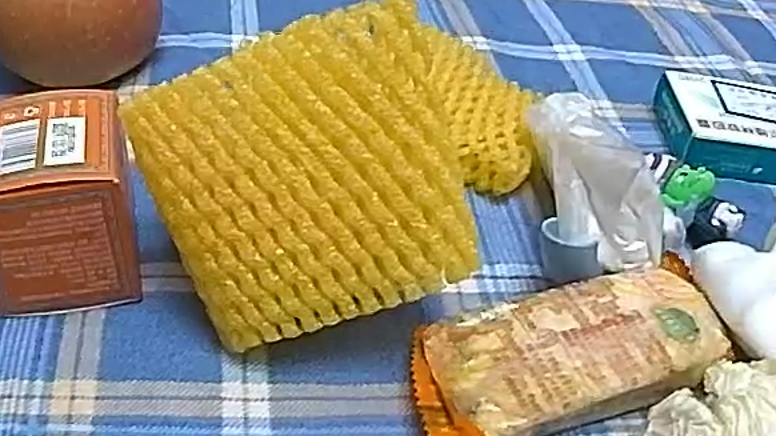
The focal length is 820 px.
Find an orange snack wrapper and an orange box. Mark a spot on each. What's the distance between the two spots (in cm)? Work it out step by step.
Orange snack wrapper: pixel (570, 360), depth ≈ 20.4 cm
Orange box: pixel (50, 219), depth ≈ 21.3 cm
Difference across the image ≈ 14.2 cm
Depth difference = 21.3 − 20.4 = 0.9 cm
Total distance = √(difference across the image² + depth difference²) = √(14.2² + 0.9²) = 14.2 cm
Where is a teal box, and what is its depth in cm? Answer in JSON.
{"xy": [758, 132], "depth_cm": 28.9}
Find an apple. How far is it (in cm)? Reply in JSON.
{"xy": [71, 6], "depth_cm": 29.4}
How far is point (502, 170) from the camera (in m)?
0.273
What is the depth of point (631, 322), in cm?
21.3
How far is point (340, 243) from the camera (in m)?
0.207
